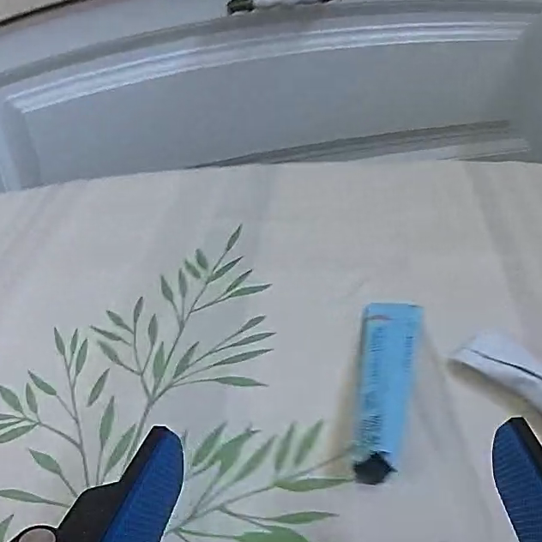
Given a maximum jaw aperture of 4.1 cm, is the light-blue paper box @ 384,388 narrow enough to be grasped between the jaws? Answer in JSON.
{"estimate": true}
Determine whether the light-blue paper box @ 384,388 must move left or right to become horizontally centred in the image. Answer in JSON.
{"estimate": "left"}
